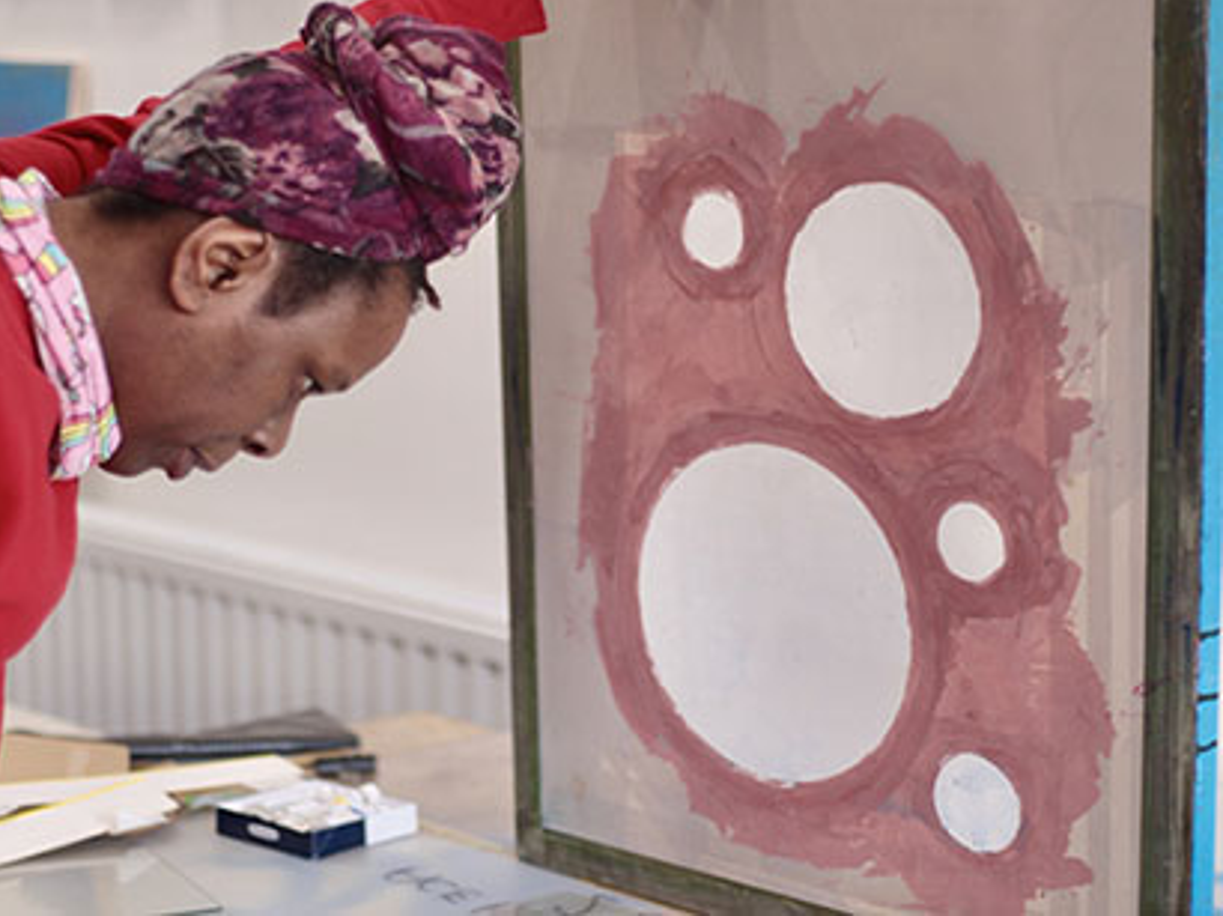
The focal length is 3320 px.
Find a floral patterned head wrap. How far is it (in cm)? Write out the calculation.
Location: (341, 138)
Opposite edges: (111, 156), (517, 129)
Apparent size = sqrt((517 - 111)^2 + (156 - 129)^2) = 407 px
True size ≈ 24.8 cm
Distance from the camera = focal length * true size / apparent size = 3320 * 24.8 / 407 = 202.3 cm
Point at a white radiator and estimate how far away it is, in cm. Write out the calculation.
Location: (240, 642)
Opposite edges: (43, 631), (502, 666)
Apparent size = sqrt((502 - 43)^2 + (666 - 631)^2) = 460 px
True size ≈ 55.4 cm
Distance from the camera = focal length * true size / apparent size = 3320 * 55.4 / 460 = 399.8 cm
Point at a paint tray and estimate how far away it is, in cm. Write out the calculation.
Location: (317, 819)
Opposite edges: (219, 819), (416, 819)
Apparent size = 416 - 219 = 197 px
True size ≈ 15.3 cm
Distance from the camera = focal length * true size / apparent size = 3320 * 15.3 / 197 = 257.8 cm
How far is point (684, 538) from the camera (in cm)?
241.6
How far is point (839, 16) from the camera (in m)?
2.251
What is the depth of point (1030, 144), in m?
2.175
